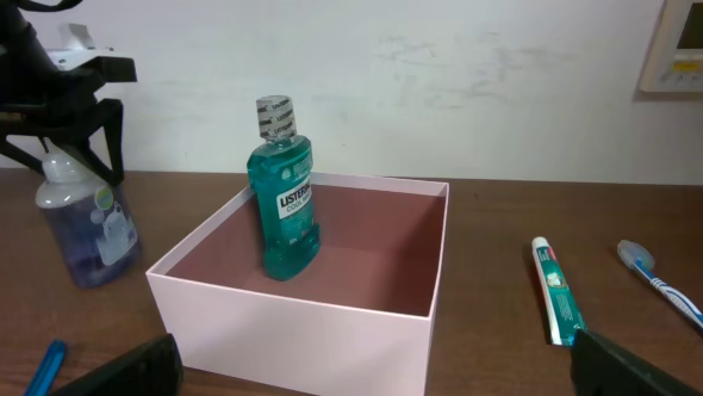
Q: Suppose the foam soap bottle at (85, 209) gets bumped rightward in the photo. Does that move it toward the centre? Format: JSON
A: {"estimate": "yes"}
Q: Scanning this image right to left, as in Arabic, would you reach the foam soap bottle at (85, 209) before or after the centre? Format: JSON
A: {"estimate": "after"}
